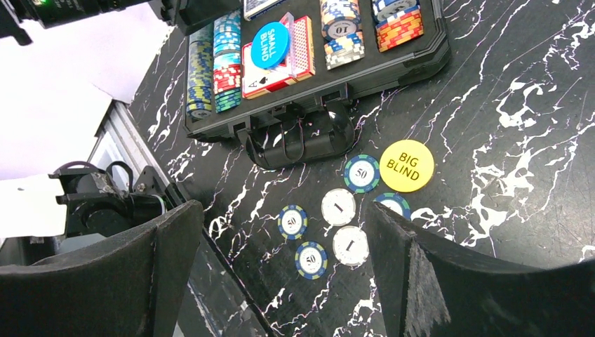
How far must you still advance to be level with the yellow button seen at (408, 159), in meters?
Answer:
0.110 meters.
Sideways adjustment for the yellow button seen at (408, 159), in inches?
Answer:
Right by 4.5 inches.
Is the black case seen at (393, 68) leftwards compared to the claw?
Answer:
No.
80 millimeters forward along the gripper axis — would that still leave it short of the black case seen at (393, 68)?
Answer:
Yes.
